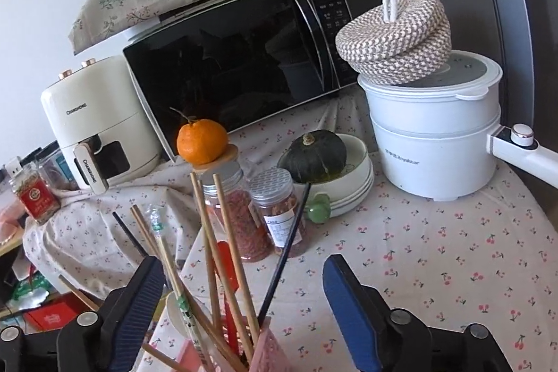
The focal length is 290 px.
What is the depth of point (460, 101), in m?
0.265
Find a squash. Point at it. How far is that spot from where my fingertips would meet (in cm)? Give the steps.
Where the fingertips would meet: at (247, 265), depth ~ 12.9 cm
Squash: at (201, 139), depth ~ 43.9 cm
Ahead = object depth - fingertip depth = 43.9 - 12.9 = 31.0 cm
Right of the fingertips ~ -6.7 cm
Down from the fingertips ~ -10.6 cm
Distance = sqrt(ahead**2 + right**2 + down**2) = sqrt(31.0**2 + (-6.7)**2 + (-10.6)**2) = 33.4 cm
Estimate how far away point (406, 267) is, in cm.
31.4
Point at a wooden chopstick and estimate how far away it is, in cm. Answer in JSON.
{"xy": [217, 258], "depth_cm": 22.7}
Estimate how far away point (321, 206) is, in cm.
36.9
